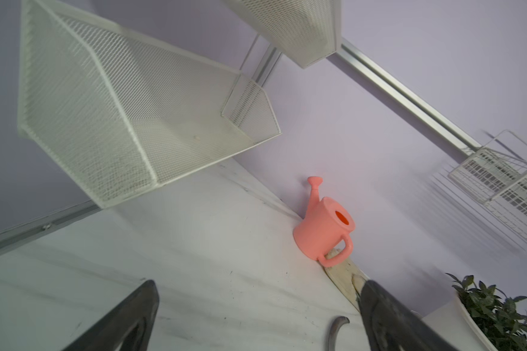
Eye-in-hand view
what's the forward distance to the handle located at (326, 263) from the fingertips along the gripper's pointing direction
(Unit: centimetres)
27.6 centimetres
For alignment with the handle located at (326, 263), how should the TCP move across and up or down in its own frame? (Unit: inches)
5.9 inches to the right, 11.6 inches down
